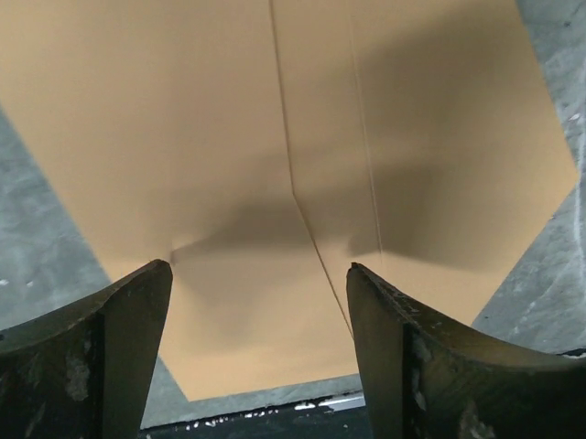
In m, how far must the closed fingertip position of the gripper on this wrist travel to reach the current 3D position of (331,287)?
0.038

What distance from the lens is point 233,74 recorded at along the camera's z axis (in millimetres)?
120

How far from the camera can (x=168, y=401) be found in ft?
0.683

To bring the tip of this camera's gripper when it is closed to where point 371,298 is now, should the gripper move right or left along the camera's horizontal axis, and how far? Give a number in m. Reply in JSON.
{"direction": "right", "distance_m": 0.035}

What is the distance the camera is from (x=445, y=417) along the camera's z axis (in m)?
0.065

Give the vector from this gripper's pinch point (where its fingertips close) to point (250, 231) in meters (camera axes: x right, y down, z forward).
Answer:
(-0.003, -0.014, 0.003)

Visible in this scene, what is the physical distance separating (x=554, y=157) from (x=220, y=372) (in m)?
0.171

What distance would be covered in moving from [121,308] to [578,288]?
189 mm

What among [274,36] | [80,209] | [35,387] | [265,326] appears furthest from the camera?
[265,326]

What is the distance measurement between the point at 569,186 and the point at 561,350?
10.1cm

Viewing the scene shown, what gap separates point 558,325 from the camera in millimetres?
193

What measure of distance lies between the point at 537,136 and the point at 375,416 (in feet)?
0.348

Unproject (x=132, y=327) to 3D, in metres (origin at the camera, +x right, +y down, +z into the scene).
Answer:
(-0.044, 0.030, 0.107)

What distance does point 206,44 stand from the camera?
115 millimetres

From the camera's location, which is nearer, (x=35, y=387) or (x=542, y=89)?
(x=35, y=387)

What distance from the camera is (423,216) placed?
0.152 metres

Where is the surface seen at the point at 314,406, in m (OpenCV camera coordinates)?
(0.012, 0.103, 0.216)

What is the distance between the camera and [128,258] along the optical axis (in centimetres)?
15.5

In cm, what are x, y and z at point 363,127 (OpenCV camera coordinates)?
(2.3, -3.0, 13.2)

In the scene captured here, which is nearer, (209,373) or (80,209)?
(80,209)

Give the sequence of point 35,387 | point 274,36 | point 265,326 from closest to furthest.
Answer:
1. point 35,387
2. point 274,36
3. point 265,326

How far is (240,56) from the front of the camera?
0.386ft

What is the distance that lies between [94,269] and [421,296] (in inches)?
5.45

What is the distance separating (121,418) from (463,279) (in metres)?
0.139

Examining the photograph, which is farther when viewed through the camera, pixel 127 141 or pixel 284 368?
pixel 284 368

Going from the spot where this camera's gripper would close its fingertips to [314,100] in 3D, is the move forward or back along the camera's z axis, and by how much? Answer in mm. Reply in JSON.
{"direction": "back", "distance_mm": 23}

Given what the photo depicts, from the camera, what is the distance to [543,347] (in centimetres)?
20.1
